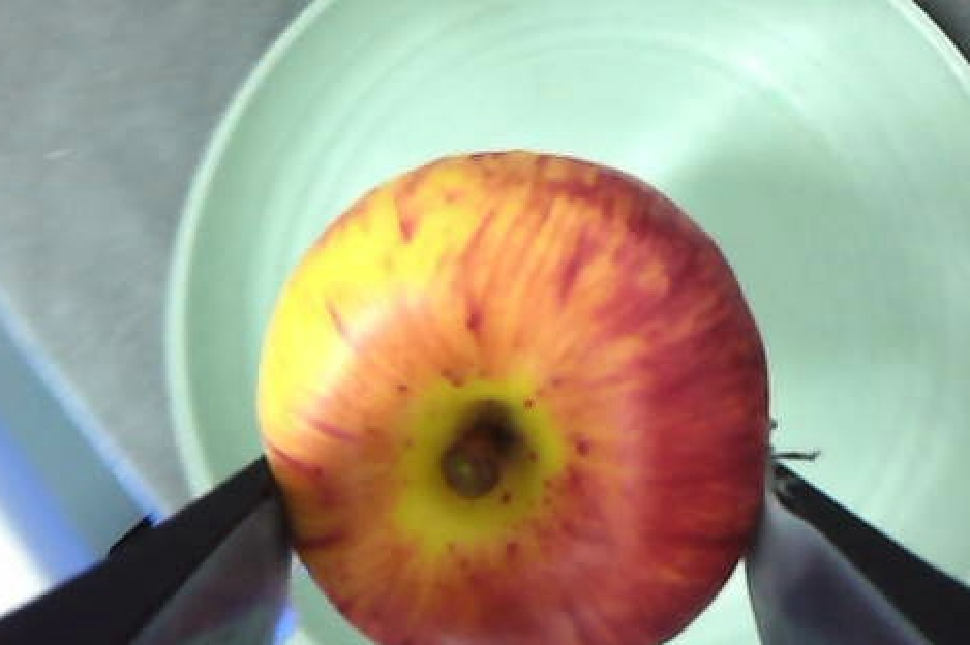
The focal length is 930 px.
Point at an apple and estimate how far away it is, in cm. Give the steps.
Position in the image: (513, 381)
Edge pixels: (284, 488), (759, 337)
Size in the image = √((759 - 284)² + (488 - 337)²) = 498 px
True size ≈ 5.9 cm
Distance = focal length × true size / size in the image = 930 × 5.9 / 498 = 11.0 cm
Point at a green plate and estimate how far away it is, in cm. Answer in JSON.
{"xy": [679, 38], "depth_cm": 22.2}
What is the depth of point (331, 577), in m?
0.112
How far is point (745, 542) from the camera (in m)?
0.111
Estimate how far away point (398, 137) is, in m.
0.237
